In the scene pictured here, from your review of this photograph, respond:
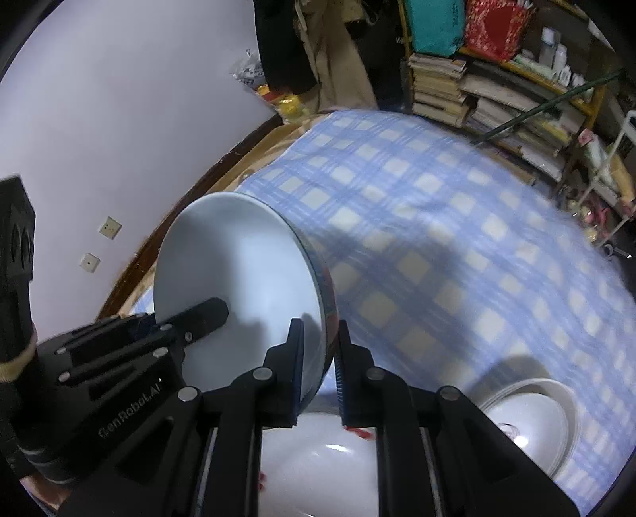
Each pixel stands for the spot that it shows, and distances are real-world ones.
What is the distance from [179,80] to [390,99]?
0.872 m

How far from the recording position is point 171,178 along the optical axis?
2.965ft

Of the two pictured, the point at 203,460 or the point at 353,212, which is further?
the point at 353,212

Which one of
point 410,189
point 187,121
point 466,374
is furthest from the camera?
point 187,121

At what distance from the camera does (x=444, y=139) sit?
0.307 meters

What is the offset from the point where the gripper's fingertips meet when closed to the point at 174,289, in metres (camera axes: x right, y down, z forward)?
(-0.090, -0.021, 0.004)

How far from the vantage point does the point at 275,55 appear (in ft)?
2.062

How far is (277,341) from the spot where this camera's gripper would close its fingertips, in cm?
2.9

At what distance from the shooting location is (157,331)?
0.101 m

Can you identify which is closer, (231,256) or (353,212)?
(231,256)

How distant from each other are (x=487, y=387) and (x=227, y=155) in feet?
3.988

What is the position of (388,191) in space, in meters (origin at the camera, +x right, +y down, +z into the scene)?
(0.089, -0.090, 0.287)

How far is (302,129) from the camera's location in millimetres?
411

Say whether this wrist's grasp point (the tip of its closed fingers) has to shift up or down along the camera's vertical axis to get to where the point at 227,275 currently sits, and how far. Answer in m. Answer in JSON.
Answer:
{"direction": "up", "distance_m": 0.030}

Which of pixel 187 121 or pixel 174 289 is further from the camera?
pixel 187 121

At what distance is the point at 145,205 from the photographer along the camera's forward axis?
876 millimetres

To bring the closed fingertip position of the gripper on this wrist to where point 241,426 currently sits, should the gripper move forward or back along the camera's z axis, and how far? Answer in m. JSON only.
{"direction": "back", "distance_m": 0.076}

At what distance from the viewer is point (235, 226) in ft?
0.422

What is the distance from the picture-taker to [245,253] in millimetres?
139

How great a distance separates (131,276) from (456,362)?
130.6cm

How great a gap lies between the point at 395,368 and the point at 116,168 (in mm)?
1112

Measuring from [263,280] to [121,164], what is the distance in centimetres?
101.9

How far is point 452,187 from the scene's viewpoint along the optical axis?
26.1 cm

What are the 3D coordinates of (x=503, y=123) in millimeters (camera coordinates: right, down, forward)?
(595, -446, 512)

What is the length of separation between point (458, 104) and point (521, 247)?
0.742 meters

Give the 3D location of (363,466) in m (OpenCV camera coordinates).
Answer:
(0.045, 0.193, 0.171)

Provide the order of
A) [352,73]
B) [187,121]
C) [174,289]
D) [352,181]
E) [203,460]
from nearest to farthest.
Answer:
[203,460], [174,289], [352,181], [352,73], [187,121]
